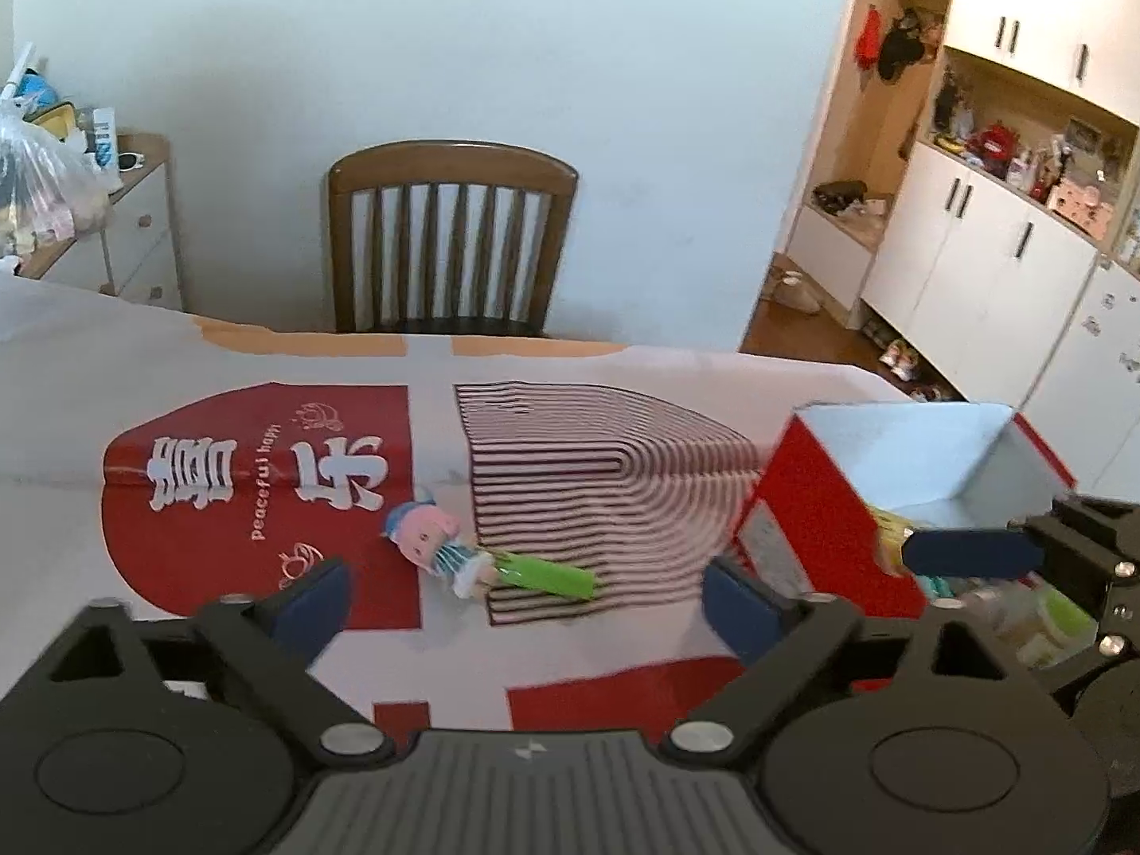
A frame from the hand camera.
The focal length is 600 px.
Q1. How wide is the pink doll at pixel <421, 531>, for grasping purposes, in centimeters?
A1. 3.2

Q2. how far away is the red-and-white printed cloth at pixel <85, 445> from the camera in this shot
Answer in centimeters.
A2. 33.7

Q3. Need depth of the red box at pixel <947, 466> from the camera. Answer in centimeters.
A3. 41.9

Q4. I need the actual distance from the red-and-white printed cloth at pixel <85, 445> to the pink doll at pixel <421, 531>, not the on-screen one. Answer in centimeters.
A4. 25.9

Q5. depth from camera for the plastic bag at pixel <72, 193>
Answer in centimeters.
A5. 55.1

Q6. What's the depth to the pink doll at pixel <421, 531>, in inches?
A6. 12.7

